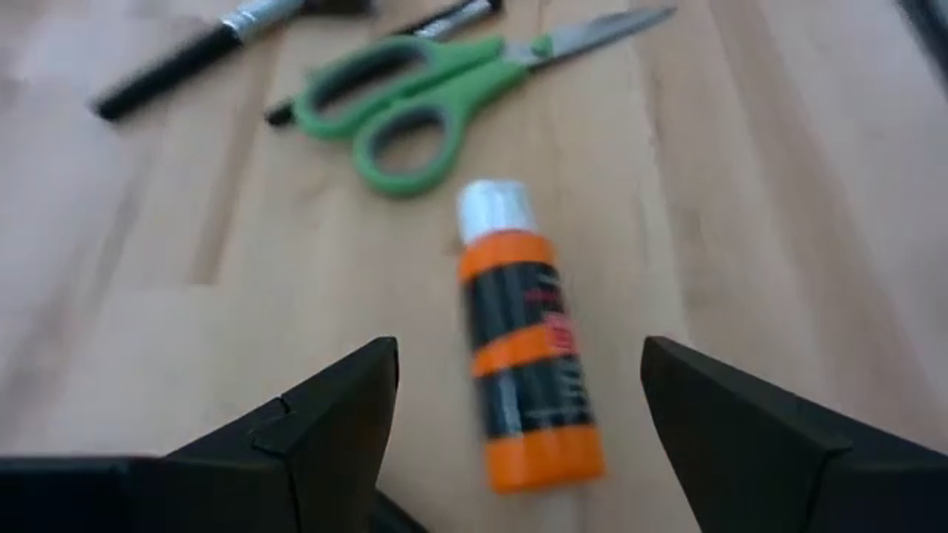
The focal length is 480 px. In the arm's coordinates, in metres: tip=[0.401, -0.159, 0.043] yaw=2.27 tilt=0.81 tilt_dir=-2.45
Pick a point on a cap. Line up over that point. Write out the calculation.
Cap: pixel (495, 209)
Spot straight below the gripper: (514, 379)
Offset right in the image ≈ -0.004 m
Offset up in the image ≈ 0.057 m
Image right, in the arm's axes = (cos(yaw), sin(yaw)) = (cos(2.27), sin(2.27)) = (-0.644, 0.765)
Image up, in the arm's axes = (-sin(yaw), cos(yaw)) = (-0.765, -0.644)
Move = offset right * image right + offset up * image up = -0.004 * (-0.644, 0.765) + 0.057 * (-0.765, -0.644) = (-0.041, -0.040) m
Goal = tip + move = (0.401, -0.159) + (-0.041, -0.040) = (0.360, -0.199) m
Length of the move = sqrt((-0.041)^2 + (-0.040)^2) = 0.057 m
Lined up to begin with (within 0.02 m)? 0.057 >= 0.02, so no
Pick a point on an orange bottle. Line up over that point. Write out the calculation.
Orange bottle: pixel (544, 449)
Spot straight below the gripper: (514, 379)
Offset right in the image ≈ 0.007 m
Offset up in the image ≈ -0.019 m
Image right, in the arm's axes = (cos(yaw), sin(yaw)) = (cos(2.27), sin(2.27)) = (-0.644, 0.765)
Image up, in the arm's axes = (-sin(yaw), cos(yaw)) = (-0.765, -0.644)
Move = offset right * image right + offset up * image up = 0.007 * (-0.644, 0.765) + (-0.019) * (-0.765, -0.644) = (0.010, 0.018) m
Goal = tip + move = (0.401, -0.159) + (0.010, 0.018) = (0.411, -0.141) m
Length of the move = sqrt(0.010^2 + 0.018^2) = 0.021 m
Lined up to begin with (within 0.02 m)? 0.021 >= 0.02, so no
